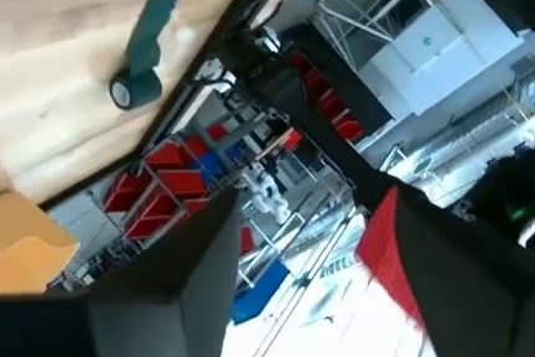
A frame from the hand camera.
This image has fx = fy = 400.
**In the photo, does the green bandage appear to the left of the hand?
Options: Yes | No**
Yes

**Self-check: in my camera frame, up or down to aim at the green bandage?
Options: up | down**
up

**Distance from the jaw tips to the green bandage along the approach axis?
Options: 15.3 in | 8.9 in**
15.3 in

